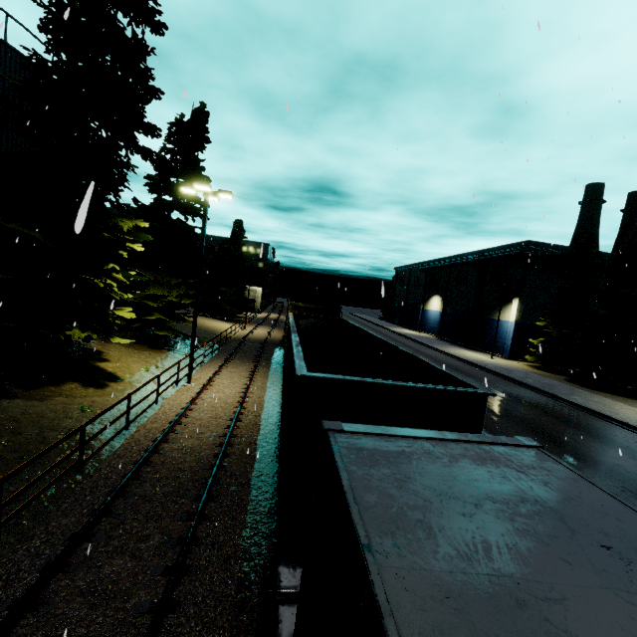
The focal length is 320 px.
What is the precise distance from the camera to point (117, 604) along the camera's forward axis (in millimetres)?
5270

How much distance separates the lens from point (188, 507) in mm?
7699

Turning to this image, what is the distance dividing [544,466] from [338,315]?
15.6m

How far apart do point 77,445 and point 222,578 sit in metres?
6.41

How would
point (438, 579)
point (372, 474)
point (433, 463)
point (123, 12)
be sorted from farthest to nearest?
1. point (123, 12)
2. point (433, 463)
3. point (372, 474)
4. point (438, 579)

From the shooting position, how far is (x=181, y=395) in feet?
49.0

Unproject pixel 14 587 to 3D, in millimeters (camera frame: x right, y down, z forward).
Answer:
(-5094, 4511, 5336)

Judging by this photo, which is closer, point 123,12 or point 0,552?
point 0,552

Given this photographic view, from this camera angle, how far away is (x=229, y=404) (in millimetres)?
14469

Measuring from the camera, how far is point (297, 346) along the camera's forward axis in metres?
6.69

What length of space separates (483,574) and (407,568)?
427mm

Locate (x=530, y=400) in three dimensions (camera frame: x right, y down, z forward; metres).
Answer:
(15.49, 5.99, 23.22)

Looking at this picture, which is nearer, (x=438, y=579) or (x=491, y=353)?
(x=438, y=579)

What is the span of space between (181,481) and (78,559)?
9.19ft

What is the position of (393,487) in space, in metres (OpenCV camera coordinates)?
(0.58, 1.31, 2.48)

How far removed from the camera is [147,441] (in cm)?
1045

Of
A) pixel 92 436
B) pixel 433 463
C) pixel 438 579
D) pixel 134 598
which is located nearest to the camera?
pixel 438 579

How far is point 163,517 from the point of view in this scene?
7.29m

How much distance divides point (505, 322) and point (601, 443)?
1249 inches

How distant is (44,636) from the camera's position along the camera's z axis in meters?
4.69

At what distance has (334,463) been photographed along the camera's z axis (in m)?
2.77

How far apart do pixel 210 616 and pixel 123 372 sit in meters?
12.8

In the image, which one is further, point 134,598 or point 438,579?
point 134,598
